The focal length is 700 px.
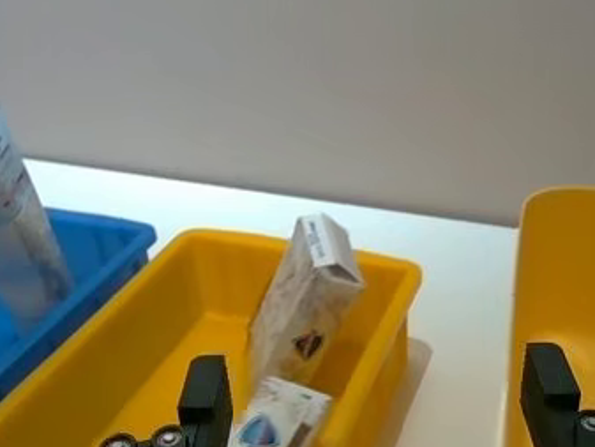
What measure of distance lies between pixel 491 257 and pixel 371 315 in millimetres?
164

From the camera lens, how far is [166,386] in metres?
0.47

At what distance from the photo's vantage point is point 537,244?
17.55 inches

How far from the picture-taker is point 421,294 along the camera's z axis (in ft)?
1.79

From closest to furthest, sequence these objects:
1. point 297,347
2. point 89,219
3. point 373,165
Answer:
point 297,347
point 89,219
point 373,165

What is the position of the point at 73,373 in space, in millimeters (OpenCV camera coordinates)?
(-129, 87, 406)

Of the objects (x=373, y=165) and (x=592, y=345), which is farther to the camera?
(x=373, y=165)

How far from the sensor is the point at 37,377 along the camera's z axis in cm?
38.6

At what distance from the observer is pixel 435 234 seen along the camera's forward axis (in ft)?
2.04

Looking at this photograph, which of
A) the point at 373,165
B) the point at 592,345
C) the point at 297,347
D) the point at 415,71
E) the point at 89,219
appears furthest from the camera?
the point at 373,165

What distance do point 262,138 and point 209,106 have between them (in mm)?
61

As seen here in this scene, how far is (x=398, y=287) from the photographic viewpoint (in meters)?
0.43

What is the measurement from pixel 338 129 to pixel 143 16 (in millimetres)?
211

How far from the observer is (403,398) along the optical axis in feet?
1.47

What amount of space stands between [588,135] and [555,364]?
1.487ft

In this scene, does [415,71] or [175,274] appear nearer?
[175,274]

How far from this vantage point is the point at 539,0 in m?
0.53

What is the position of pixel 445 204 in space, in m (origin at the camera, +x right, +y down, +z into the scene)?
(0.140, -0.018, 0.651)

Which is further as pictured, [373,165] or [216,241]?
[373,165]

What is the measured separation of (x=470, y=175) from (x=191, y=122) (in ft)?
0.93

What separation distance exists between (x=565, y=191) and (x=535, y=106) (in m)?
0.17

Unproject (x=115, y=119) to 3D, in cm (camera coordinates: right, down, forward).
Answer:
(-18.9, -10.8, 75.0)

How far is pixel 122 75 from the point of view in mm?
718
